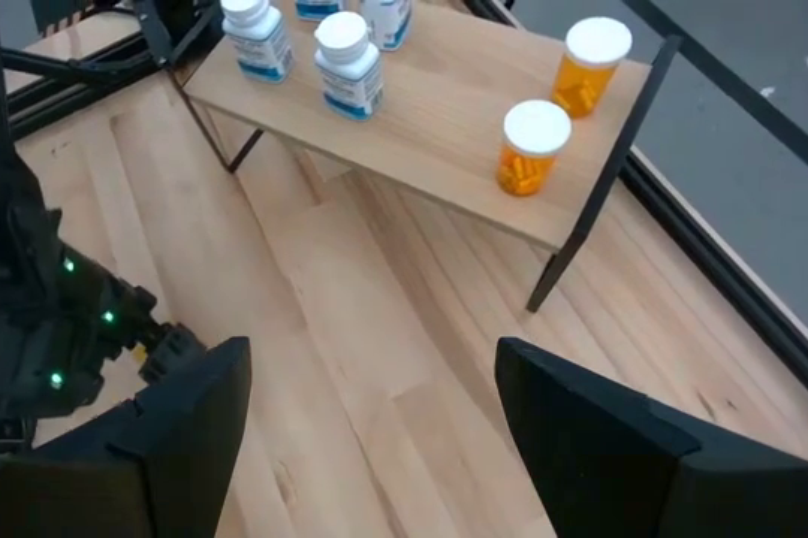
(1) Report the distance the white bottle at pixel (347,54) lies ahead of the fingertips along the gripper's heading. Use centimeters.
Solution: 31.7
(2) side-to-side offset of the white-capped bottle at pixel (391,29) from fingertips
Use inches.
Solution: right: 1.7
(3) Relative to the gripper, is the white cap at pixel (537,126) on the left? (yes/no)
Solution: no
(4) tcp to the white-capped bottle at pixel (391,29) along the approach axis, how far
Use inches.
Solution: 15.7
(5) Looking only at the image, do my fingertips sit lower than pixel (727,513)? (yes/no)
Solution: no
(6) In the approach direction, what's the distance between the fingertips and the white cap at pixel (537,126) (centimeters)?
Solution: 25.5
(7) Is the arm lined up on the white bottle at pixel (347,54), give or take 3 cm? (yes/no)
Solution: no
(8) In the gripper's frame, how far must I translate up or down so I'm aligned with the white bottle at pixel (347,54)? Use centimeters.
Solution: up: 8.2
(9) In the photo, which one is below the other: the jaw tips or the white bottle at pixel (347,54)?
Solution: the jaw tips
